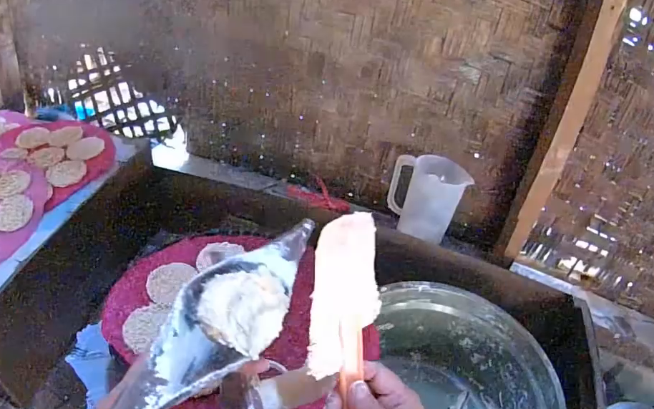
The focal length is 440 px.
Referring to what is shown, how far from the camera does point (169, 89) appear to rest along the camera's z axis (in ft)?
3.25

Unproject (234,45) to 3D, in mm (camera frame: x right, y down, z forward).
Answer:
(-188, -346, 885)

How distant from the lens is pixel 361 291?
303 mm

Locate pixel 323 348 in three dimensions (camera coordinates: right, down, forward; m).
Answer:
(-0.001, 0.098, 0.290)

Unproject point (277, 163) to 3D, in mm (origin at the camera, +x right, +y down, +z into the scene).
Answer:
(-117, -98, 1044)

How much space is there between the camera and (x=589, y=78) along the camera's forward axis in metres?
0.61

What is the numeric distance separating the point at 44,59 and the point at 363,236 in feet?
4.09

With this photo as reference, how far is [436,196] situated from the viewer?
87.5cm

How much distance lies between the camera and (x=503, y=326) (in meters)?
0.72

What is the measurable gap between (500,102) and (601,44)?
249mm

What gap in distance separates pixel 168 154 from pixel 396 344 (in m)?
0.72

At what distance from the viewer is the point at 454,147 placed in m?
0.87

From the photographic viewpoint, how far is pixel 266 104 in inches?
37.62

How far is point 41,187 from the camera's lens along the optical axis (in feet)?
2.17

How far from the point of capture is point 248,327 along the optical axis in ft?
0.90
